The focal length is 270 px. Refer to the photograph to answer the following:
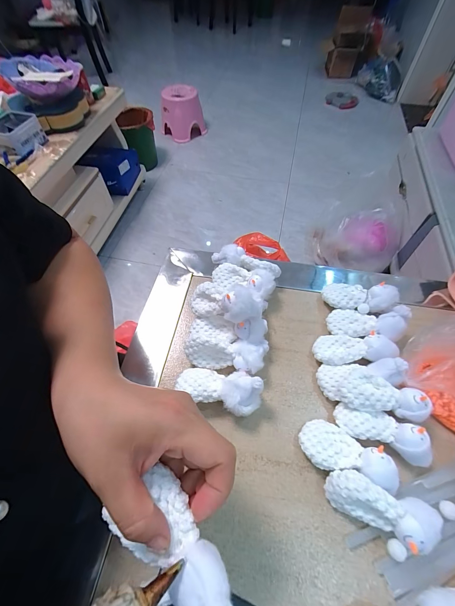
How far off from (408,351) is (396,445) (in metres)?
0.09

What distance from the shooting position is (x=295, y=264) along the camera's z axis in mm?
399

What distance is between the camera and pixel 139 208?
5.315ft

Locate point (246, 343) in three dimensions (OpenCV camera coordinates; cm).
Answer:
(2.1, 4.4, 29.1)

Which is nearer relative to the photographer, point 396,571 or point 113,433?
point 113,433

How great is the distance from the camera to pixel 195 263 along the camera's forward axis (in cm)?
40.5

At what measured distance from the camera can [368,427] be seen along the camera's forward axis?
0.829ft

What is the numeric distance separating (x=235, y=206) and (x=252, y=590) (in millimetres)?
1546

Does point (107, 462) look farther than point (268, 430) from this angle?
No

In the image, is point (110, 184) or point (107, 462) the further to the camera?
point (110, 184)

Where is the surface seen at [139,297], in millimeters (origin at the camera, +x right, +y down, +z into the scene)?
(-401, -24, 1227)

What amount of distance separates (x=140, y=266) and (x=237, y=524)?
1.22 m

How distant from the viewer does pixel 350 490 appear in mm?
220

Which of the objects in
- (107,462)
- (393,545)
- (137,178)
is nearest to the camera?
(107,462)

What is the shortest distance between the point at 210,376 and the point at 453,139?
1319 millimetres

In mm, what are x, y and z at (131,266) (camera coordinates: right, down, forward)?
(-472, -181, 1316)

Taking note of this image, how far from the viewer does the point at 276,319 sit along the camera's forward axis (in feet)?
1.13

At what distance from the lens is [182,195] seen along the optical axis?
5.249 ft

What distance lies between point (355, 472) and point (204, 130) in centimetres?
231.7

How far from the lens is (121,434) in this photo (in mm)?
152

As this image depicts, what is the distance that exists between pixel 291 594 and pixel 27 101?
4.672ft

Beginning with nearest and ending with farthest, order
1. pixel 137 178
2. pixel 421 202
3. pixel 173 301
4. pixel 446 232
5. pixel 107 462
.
1. pixel 107 462
2. pixel 173 301
3. pixel 446 232
4. pixel 421 202
5. pixel 137 178

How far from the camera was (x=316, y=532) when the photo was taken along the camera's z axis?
0.757ft
